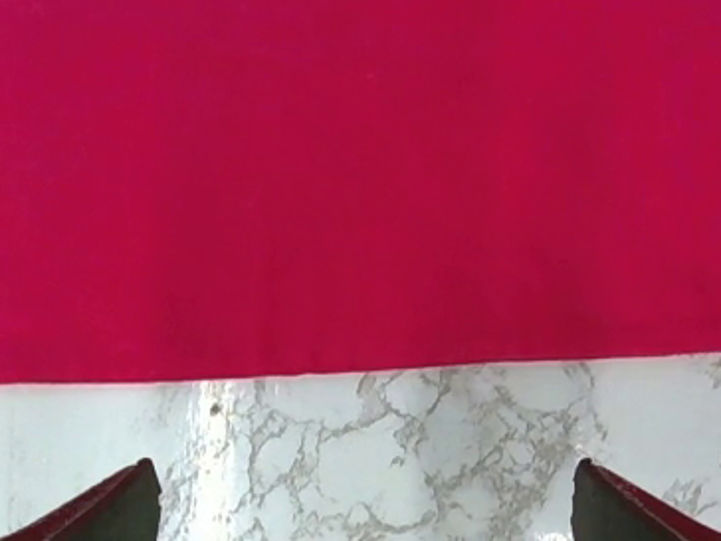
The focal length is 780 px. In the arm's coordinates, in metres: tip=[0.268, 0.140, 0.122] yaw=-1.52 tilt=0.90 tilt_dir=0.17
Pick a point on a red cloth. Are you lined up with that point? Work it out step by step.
Red cloth: at (109, 137)
Spot straight below the gripper: (414, 445)
Error right in the image ≈ -0.105 m
Error up in the image ≈ 0.106 m
Image right, in the arm's axes = (cos(yaw), sin(yaw)) = (cos(-1.52), sin(-1.52)) = (0.051, -0.999)
Image up, in the arm's axes = (-sin(yaw), cos(yaw)) = (0.999, 0.051)
Move = error right * image right + error up * image up = -0.105 * (0.051, -0.999) + 0.106 * (0.999, 0.051) = (0.101, 0.110) m
Goal = tip + move = (0.268, 0.140) + (0.101, 0.110) = (0.369, 0.250) m
Length of the move = sqrt(0.101^2 + 0.110^2) = 0.149 m
Lined up (within 0.02 m)? 0.149 >= 0.02, so no
